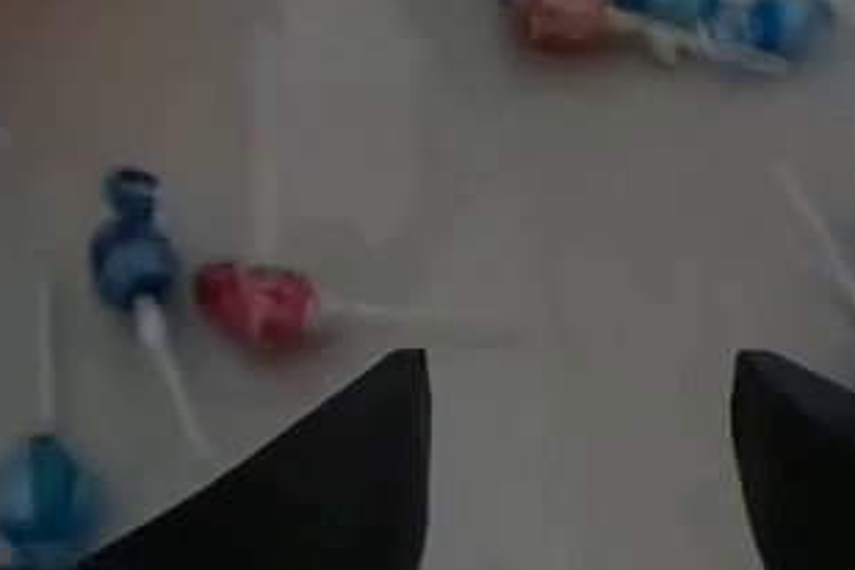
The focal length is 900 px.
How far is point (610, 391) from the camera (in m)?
0.210
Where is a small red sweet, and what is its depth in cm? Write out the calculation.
Pixel: (557, 1)
Edge pixels: (504, 5), (607, 5)
Size in pixels = 607 − 504 = 103 px
Physical size ≈ 3.1 cm
Depth = focal length × physical size ÷ size in pixels = 900 × 3.1 ÷ 103 = 27.1 cm
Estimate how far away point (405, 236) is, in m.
0.241
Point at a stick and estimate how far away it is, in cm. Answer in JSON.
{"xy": [845, 280], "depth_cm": 22.2}
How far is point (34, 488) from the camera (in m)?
0.184
